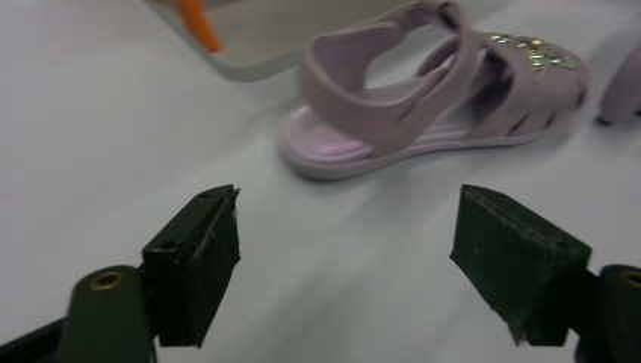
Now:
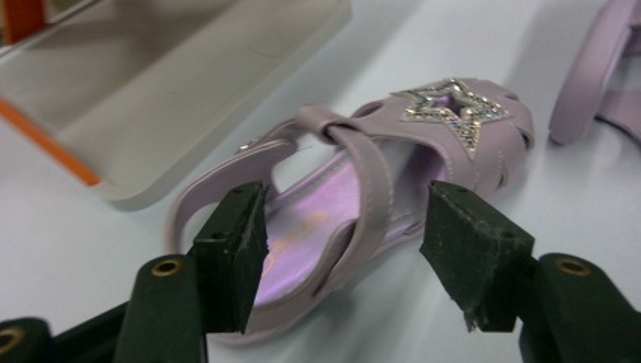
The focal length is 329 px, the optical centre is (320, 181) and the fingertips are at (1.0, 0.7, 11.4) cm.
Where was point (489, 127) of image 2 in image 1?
[554, 69]
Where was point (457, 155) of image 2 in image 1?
[525, 74]
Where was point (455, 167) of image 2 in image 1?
[522, 82]
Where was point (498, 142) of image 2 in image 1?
[558, 83]
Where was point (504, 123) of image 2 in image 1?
[567, 71]
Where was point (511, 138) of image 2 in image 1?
[569, 85]
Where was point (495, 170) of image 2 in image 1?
[547, 106]
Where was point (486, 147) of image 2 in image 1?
[548, 81]
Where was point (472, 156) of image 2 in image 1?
[536, 81]
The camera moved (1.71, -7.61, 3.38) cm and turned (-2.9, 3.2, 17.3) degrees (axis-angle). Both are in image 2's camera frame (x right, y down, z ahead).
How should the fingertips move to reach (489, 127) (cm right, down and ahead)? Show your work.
Same point in image 1: (554, 69)
Lens distortion: small
With the camera's turn undone = (554, 69) rotated by (2.9, -3.2, -17.3) degrees = (488, -7)
Shift in y = -7 − 127 = -134 px
Pixels from centre = -7 − 181 = -188 px
Depth = (focal length × move down − pixels from centre × move ahead) / shift = (329 × (-7.61) − (-188) × 3.38) / (-134) = (-2503.69 − (-635.44)) / (-134) = -1868.25 / (-134) = 13.9 cm
Right of the camera = (x − centre x) × depth / focal length = (489 − 320) × 13.9 / 329 = 7.1 cm
Down from the camera = (y − centre y) × depth / focal length = (127 − 181) × 13.9 / 329 = -2.3 cm
From the fingertips = (right, down, depth) − fingertips = (7.1, -2.3, 13.9) − (1.0, 0.7, 11.4) = (6.1, -3.0, 2.5) cm
If I closed now, would that point be between the fingertips? no
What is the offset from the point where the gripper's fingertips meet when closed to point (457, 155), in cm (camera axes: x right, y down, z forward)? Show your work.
Same point in image 1: (525, 74)
Lens distortion: small
With the camera's turn undone = (525, 74) rotated by (2.9, -3.2, -17.3) degrees = (462, 6)
Shift in y = 6 − 155 = -149 px
Pixels from centre = 6 − 181 = -175 px
Depth = (focal length × move down − pixels from centre × move ahead) / shift = (329 × (-7.61) − (-175) × 3.38) / (-149) = (-2503.69 − (-591.5)) / (-149) = -1912.19 / (-149) = 12.8 cm
Right of the camera = (x − centre x) × depth / focal length = (457 − 320) × 12.8 / 329 = 5.3 cm
Down from the camera = (y − centre y) × depth / focal length = (155 − 181) × 12.8 / 329 = -1.0 cm
From the fingertips = (right, down, depth) − fingertips = (5.3, -1.0, 12.8) − (1.0, 0.7, 11.4) = (4.3, -1.7, 1.4) cm
If I closed now, would that point be between the fingertips? no
